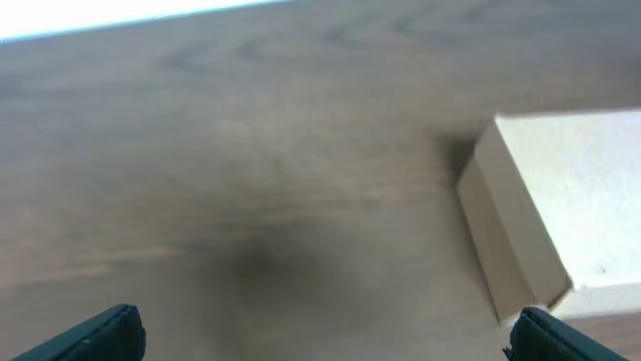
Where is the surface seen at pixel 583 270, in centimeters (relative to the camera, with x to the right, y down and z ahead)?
(15.6, 5.3, 23.1)

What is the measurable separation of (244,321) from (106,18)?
42.9cm

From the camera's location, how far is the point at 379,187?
0.386m

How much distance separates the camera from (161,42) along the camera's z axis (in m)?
0.499

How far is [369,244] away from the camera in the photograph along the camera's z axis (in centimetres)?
35.1

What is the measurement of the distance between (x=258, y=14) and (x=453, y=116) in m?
0.291

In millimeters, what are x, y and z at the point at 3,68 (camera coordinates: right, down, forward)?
(-375, -132, 468)

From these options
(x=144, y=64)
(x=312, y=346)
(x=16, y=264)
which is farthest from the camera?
(x=144, y=64)

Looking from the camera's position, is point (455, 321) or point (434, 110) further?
point (434, 110)

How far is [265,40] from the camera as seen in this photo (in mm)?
503

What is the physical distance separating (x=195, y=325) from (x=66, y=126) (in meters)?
0.267

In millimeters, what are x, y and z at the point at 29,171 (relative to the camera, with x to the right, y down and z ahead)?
(-287, -9, 389)

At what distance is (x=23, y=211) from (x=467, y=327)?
40.6 cm

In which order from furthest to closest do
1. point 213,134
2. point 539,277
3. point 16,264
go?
point 213,134 > point 16,264 > point 539,277

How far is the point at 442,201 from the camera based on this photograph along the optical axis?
0.377 meters

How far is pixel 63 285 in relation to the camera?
0.326 meters

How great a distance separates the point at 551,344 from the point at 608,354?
11 mm

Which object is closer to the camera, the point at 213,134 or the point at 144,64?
the point at 213,134

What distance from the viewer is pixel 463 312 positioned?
319 mm

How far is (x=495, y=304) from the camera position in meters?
0.318

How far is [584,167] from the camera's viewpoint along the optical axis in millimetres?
274

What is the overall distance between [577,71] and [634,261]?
33.3cm

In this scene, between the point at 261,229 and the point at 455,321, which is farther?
the point at 261,229
